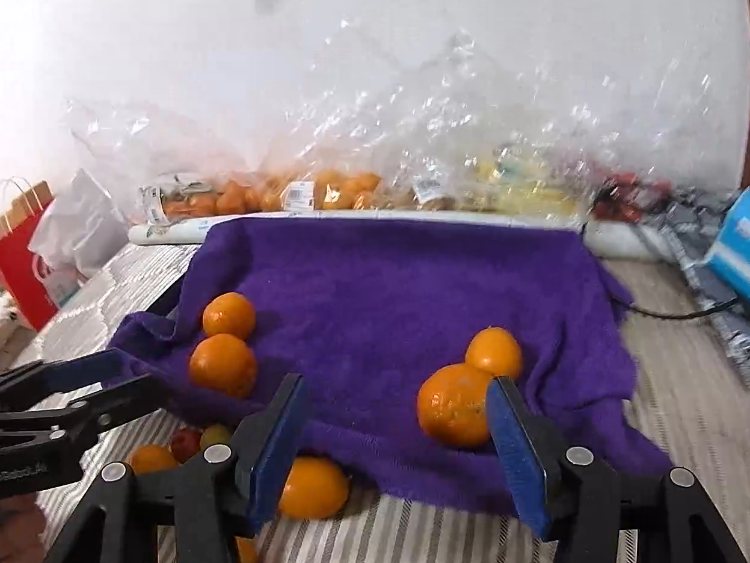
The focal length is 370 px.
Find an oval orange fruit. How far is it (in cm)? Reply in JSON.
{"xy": [495, 351], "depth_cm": 19.2}
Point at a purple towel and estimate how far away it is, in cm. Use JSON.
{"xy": [364, 308], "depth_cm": 27.6}
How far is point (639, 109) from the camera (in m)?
0.316
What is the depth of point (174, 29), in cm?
39.3
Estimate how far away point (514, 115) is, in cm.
33.8
